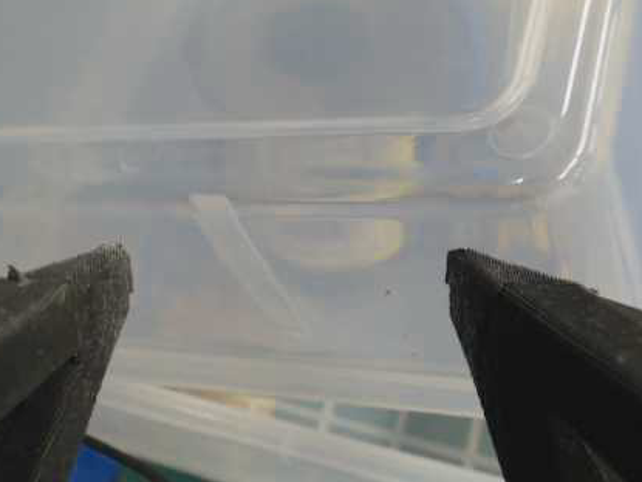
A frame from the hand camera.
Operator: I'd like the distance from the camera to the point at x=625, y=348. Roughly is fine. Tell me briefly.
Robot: Close to 11 cm.
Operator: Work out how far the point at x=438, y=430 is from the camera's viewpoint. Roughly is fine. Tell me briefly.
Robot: About 33 cm from the camera.
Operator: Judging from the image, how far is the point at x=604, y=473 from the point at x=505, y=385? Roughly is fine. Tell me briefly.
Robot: About 2 cm apart.
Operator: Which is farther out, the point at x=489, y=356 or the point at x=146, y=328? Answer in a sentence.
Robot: The point at x=146, y=328 is further away.
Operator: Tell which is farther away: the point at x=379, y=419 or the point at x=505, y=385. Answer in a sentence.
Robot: The point at x=379, y=419 is the farther one.
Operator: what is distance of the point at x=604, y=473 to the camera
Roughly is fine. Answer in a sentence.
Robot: I'd estimate 13 cm.
